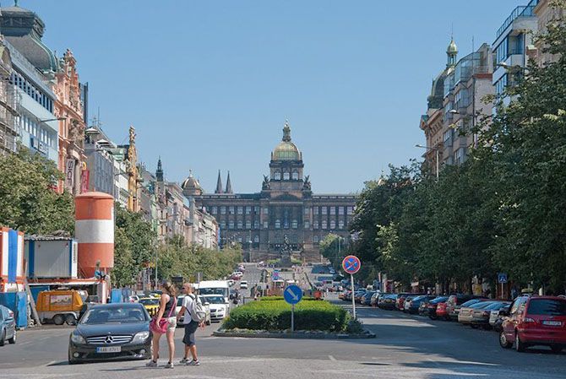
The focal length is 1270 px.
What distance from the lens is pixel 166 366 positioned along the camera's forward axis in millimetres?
23906

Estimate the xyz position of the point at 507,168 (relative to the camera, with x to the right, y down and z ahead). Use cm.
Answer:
(667, -63, 3791)

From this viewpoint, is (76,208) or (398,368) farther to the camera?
(76,208)

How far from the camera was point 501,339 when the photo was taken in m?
35.3

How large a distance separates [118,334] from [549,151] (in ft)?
43.2

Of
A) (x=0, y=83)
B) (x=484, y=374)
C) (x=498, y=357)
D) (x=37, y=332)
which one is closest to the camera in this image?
(x=484, y=374)

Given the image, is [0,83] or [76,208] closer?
[76,208]

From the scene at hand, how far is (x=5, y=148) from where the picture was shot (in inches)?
3004

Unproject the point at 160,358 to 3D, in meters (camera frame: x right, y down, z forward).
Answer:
(-2.73, 3.78, 28.50)

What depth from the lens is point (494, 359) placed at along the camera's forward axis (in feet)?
93.6

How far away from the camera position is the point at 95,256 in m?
62.5

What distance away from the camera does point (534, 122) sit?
119ft

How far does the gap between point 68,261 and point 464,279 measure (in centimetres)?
2815

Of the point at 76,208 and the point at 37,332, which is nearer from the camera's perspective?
the point at 37,332

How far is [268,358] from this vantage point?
27.1 meters

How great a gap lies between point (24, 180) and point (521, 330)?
92.5 feet

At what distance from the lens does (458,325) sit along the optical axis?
57.2m

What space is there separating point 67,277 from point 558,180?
2935 cm

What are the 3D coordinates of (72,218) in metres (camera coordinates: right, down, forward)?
(-11.98, 1.63, 72.38)

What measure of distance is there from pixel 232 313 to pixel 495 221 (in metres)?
15.5

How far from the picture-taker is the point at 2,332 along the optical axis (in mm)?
37188

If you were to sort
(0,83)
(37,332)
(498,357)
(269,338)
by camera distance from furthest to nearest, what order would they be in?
1. (0,83)
2. (37,332)
3. (269,338)
4. (498,357)

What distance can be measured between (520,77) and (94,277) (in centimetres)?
2599
